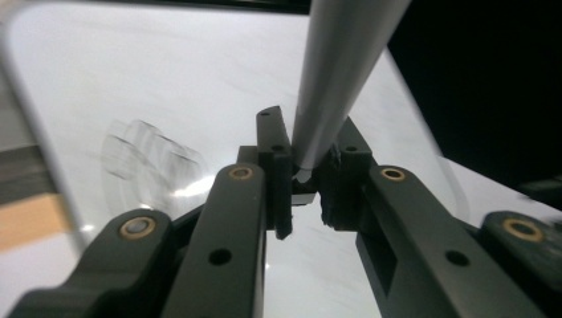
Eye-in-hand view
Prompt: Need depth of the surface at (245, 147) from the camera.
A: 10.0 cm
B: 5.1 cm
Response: A

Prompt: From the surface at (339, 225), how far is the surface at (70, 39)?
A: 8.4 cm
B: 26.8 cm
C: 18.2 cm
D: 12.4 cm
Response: C

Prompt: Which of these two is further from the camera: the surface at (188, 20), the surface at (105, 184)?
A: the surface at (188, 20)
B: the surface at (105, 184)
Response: A

